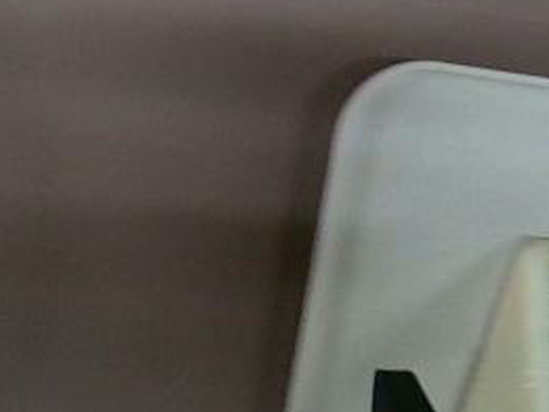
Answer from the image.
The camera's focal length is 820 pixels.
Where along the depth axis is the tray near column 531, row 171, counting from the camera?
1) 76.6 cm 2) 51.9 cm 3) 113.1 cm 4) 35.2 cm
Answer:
4
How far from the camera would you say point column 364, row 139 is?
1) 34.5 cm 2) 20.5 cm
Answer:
1
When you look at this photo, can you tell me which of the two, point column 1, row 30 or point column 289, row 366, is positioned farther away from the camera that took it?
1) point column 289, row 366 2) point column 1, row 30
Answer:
1
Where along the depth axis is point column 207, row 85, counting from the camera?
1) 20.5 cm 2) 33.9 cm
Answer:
2
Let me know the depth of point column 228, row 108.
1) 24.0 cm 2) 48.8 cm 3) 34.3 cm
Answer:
3
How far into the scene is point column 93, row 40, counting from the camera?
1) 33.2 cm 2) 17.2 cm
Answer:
1
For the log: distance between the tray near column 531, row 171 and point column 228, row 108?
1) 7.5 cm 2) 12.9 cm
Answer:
2
